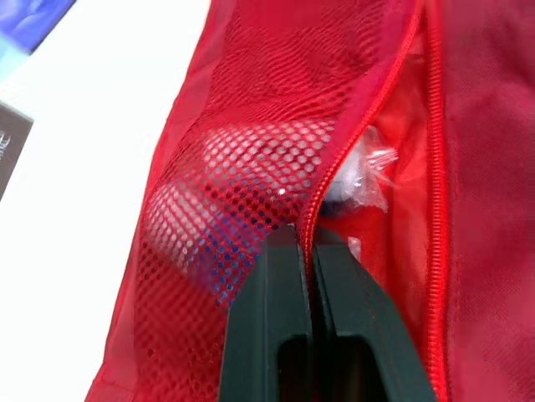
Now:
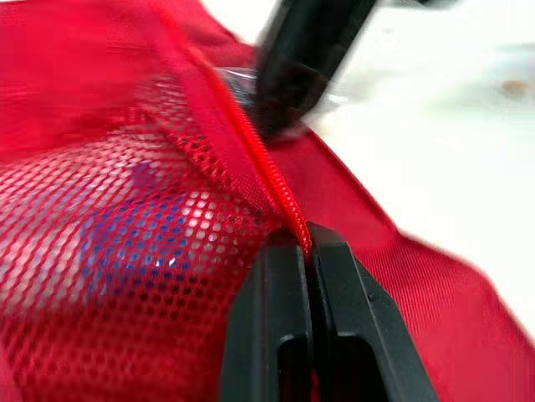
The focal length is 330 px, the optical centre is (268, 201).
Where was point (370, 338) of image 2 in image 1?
on the gripper
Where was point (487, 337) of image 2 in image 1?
out of view
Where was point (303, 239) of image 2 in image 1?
on the gripper
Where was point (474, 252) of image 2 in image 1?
out of view
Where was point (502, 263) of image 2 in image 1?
out of view
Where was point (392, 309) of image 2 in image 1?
on the gripper
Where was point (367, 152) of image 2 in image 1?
out of view
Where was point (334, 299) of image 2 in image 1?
on the gripper
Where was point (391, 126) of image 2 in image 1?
out of view
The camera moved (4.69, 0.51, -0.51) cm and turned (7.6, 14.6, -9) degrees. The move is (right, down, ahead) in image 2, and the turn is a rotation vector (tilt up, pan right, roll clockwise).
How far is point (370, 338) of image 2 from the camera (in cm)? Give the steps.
In image 1: it moves with the camera, so can't triangulate
Estimated depth ≈ 5.7 cm
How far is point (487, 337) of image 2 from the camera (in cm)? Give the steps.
In image 1: out of view, so can't triangulate
Estimated depth ≈ 9.3 cm
